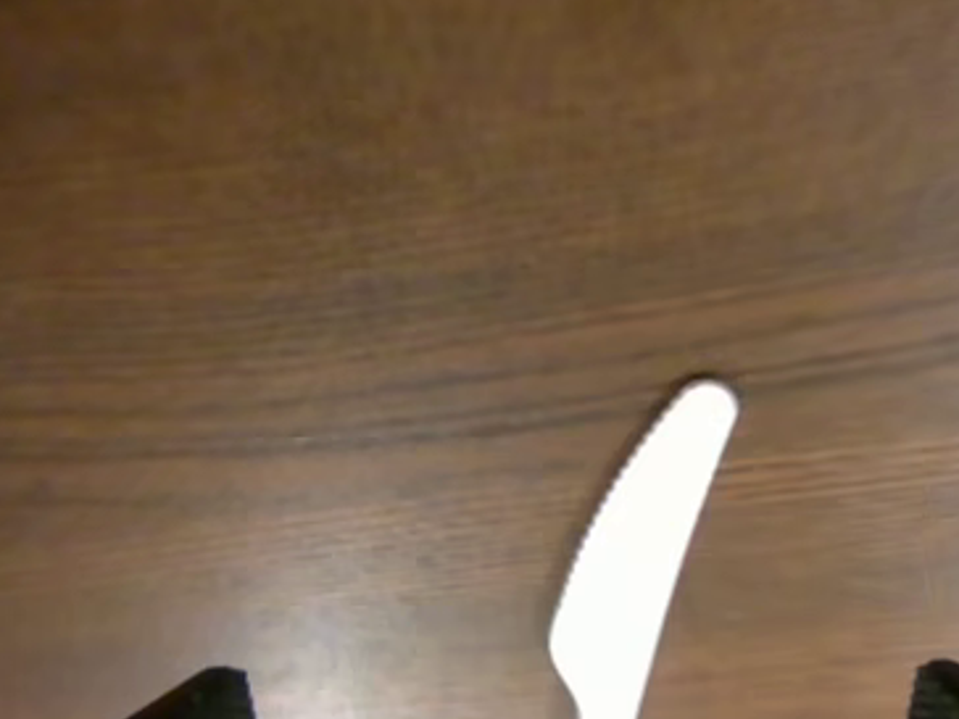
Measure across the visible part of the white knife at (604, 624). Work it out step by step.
Real span ~ 2.3 cm
Edge pixels: (556, 611), (657, 640)
Apparent span = sqrt((657 - 556)**2 + (640 - 611)**2) = 105 px
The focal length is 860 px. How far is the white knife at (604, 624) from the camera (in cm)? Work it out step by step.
Depth = focal length * real span / apparent span = 860 * 2.3 / 105 = 18.8 cm
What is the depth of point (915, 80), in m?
0.14
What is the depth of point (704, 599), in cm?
18.4
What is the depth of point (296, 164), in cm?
15.5
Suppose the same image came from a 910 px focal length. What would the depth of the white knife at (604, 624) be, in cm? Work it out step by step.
Depth = focal length * real span / apparent span = 910 * 2.3 / 105 = 19.9 cm
